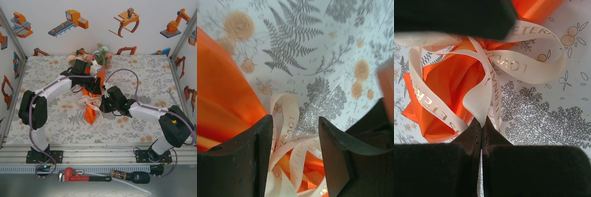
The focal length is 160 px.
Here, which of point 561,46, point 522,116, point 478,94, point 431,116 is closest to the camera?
point 478,94

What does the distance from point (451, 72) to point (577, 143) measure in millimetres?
153

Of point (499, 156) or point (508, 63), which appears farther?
point (508, 63)

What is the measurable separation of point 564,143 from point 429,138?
14.6 centimetres

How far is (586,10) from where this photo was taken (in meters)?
0.16

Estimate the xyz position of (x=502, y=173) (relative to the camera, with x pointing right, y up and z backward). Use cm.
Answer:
(0.2, -1.5, -3.1)

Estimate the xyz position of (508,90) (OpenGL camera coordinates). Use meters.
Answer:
(0.019, 0.010, -0.201)

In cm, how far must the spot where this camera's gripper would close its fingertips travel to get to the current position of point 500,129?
6.8

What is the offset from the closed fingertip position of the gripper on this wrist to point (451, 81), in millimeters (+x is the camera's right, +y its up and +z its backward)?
(-31, 36, -7)

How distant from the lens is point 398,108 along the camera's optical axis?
0.28m

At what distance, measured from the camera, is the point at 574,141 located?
17.9 cm

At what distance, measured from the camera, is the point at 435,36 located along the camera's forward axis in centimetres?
12.2

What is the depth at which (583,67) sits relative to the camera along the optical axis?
16.8 centimetres

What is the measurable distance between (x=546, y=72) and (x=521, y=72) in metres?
0.03

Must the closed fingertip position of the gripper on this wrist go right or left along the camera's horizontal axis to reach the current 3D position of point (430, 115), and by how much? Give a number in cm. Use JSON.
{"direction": "left", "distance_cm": 4.9}

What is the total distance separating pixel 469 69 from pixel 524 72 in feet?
0.18

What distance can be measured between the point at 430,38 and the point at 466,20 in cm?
7.9

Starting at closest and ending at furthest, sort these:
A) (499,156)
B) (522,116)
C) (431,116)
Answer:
(499,156) < (431,116) < (522,116)

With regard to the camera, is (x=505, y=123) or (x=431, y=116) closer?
(x=431, y=116)

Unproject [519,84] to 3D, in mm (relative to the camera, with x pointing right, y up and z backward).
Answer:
(32, 16, -195)

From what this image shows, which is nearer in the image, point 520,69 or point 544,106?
point 520,69

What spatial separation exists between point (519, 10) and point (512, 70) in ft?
0.17

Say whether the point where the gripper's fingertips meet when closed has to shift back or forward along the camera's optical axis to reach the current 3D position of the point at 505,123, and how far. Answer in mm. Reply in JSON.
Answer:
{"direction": "forward", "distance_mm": 58}

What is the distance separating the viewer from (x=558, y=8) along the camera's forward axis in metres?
0.17

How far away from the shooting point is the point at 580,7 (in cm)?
16.4

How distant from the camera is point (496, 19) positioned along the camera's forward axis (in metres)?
0.05

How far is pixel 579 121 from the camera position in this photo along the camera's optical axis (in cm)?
17.5
